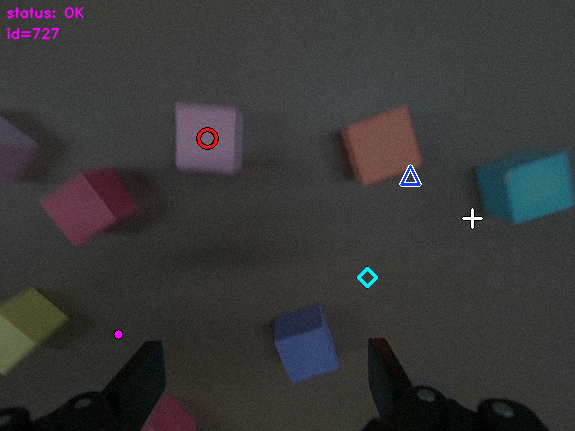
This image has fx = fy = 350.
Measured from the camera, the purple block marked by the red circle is 34 cm away.
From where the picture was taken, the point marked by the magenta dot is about 46 cm away.
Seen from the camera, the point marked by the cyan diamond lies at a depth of 44 cm.
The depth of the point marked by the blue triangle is 41 cm.
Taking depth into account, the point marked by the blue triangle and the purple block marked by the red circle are 23 cm apart.
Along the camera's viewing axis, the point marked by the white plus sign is 42 cm out.
